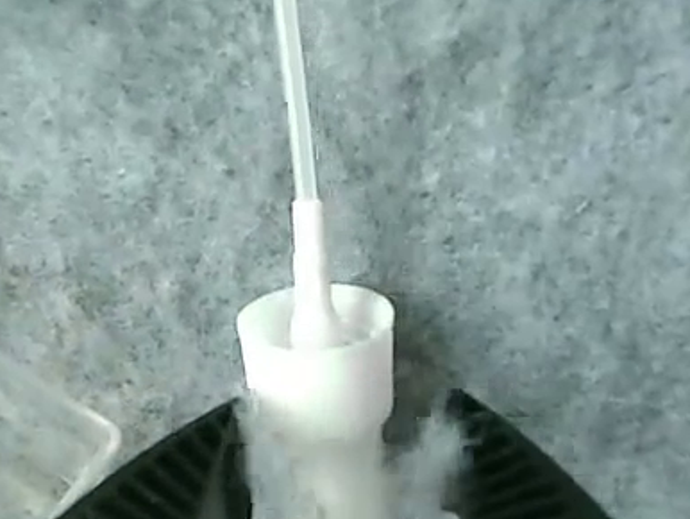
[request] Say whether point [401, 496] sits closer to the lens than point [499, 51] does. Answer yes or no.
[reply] No
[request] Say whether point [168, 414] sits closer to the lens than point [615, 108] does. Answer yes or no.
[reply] No
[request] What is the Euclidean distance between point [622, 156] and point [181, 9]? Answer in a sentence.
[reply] My estimate is 6.7 centimeters.
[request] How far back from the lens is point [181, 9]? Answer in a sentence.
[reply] Its depth is about 12.1 centimeters.
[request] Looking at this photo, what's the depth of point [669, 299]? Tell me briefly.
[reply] Looks like 12.2 centimeters.
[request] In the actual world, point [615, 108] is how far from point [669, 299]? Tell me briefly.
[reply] ~2.9 centimeters
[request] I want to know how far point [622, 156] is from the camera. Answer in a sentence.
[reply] That's 11.7 centimeters.
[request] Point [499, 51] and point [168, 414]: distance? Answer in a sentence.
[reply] The distance is about 8.3 centimeters.
